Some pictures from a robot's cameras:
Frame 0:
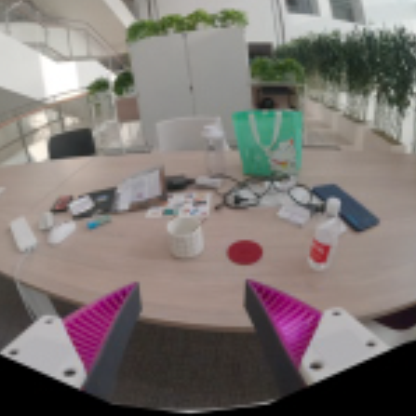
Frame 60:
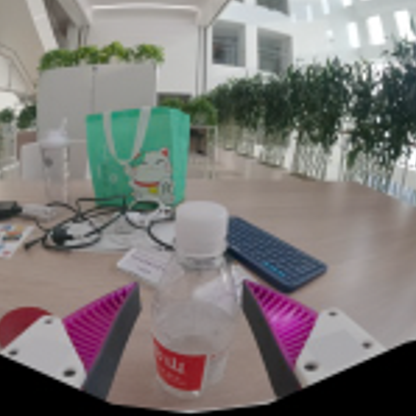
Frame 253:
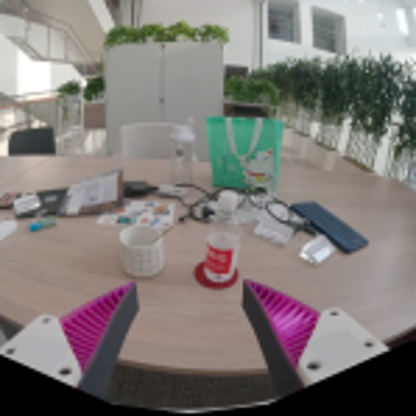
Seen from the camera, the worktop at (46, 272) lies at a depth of 0.42 m.
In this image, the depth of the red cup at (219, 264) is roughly 0.43 m.
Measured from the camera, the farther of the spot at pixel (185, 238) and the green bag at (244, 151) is the green bag at (244, 151).
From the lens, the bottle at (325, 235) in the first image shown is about 0.48 m away.
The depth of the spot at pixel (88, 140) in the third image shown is 3.37 m.
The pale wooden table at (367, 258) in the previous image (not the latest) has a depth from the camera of 0.42 m.
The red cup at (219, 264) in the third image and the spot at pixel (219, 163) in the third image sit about 0.48 m from each other.
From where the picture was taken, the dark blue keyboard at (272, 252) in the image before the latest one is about 0.43 m away.
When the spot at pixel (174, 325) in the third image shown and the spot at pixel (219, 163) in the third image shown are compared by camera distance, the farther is the spot at pixel (219, 163) in the third image shown.
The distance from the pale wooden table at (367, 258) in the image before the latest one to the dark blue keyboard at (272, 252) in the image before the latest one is 0.22 m.
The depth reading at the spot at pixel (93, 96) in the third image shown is 2.85 m.
